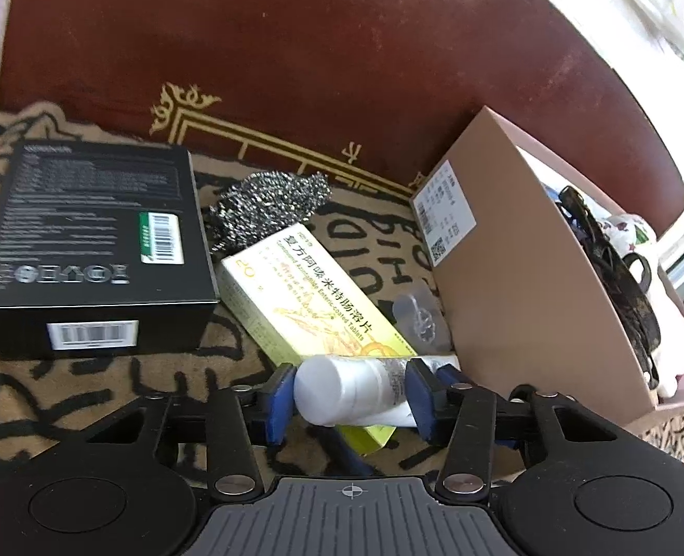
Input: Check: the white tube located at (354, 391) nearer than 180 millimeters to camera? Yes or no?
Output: yes
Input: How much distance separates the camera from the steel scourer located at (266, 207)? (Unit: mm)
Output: around 212 millimeters
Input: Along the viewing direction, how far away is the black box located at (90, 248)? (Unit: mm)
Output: around 128 millimeters
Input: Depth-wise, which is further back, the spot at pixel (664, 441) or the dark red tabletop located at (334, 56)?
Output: the spot at pixel (664, 441)
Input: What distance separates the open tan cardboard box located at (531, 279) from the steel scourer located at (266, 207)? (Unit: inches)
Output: around 6.4 inches
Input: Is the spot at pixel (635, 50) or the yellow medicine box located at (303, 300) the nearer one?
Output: the yellow medicine box located at (303, 300)
